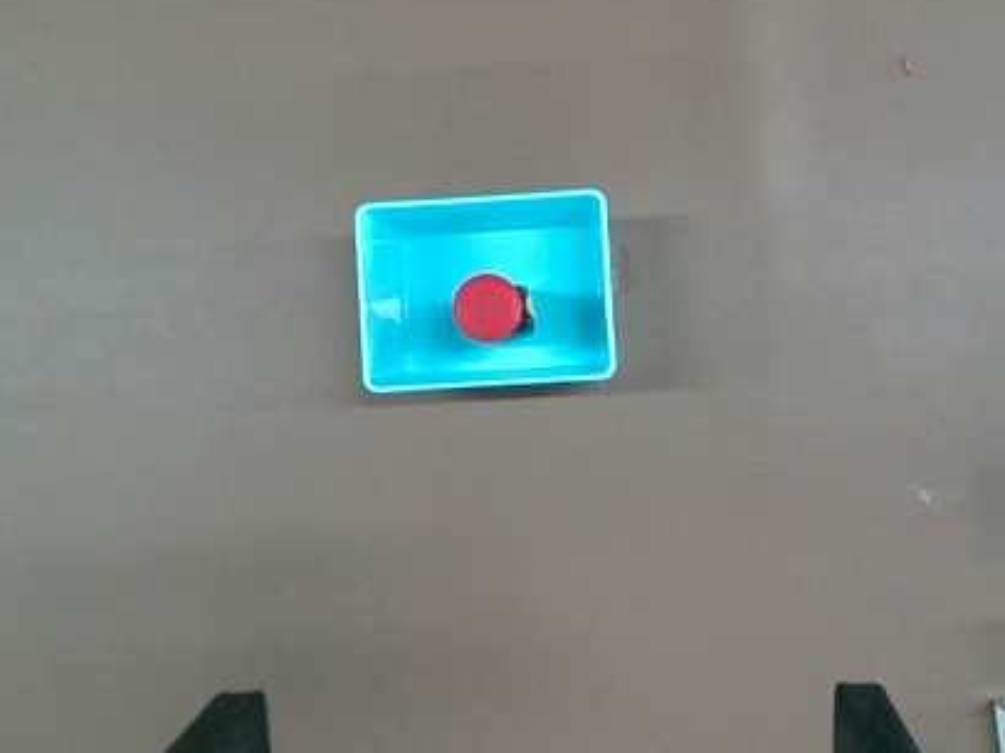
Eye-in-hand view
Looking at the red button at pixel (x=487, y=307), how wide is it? 4.0 cm
